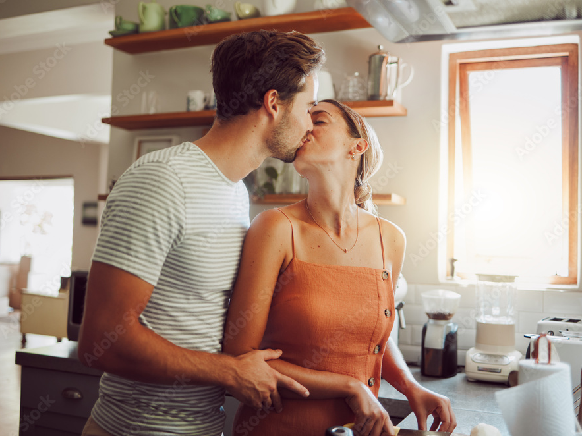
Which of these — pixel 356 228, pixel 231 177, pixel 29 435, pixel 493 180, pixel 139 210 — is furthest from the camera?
pixel 493 180

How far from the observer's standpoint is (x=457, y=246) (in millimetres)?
2684

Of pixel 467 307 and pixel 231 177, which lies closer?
pixel 231 177

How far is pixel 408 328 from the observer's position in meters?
2.55

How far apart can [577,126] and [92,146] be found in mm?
7654

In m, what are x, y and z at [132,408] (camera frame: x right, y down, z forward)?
(-0.34, 0.41, 1.16)

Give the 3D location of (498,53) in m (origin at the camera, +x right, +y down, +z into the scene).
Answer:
(0.99, -0.78, 2.55)

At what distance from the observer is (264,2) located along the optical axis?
265cm

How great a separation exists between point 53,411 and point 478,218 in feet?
7.02

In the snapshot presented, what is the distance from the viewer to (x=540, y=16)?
4.99 ft

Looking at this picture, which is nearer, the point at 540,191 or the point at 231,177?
the point at 231,177

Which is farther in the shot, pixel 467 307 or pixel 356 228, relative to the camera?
pixel 467 307

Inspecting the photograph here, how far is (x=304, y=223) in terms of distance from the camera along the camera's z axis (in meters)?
1.42

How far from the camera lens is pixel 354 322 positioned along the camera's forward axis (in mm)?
1323

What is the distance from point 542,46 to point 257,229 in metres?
1.93

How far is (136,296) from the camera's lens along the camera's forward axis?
3.32 ft

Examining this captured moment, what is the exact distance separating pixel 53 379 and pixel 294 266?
1459 mm

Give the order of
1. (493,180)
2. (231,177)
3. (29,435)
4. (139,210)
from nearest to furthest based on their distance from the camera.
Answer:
(139,210)
(231,177)
(29,435)
(493,180)

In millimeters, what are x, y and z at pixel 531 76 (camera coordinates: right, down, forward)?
(1165, -688, 2605)

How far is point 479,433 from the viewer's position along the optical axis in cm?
103

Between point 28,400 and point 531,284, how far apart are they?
2.28m

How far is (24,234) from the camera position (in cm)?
1122

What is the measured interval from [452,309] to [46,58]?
5092 mm
